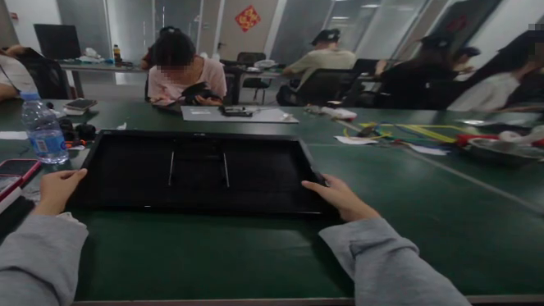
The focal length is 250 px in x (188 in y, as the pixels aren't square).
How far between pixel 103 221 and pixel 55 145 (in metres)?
0.32

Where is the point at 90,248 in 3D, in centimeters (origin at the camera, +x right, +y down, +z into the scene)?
(-23.4, 16.4, 26.4)

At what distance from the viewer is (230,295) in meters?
0.27

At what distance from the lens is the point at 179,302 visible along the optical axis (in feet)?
0.78

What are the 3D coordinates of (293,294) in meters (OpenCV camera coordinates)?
(0.033, 0.227, 0.304)

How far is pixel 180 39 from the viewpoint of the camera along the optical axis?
1.15m

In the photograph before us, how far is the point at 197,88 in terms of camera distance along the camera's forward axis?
4.558 feet

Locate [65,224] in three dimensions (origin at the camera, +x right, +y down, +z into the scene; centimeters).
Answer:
(-26.9, 12.0, 26.1)

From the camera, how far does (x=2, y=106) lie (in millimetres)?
893

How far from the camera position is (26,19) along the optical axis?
428.4 centimetres

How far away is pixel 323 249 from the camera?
0.40 m

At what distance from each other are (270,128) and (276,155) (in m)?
0.52

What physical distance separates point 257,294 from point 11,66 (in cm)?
165.4

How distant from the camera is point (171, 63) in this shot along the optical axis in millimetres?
1140

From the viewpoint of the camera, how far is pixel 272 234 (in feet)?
1.35
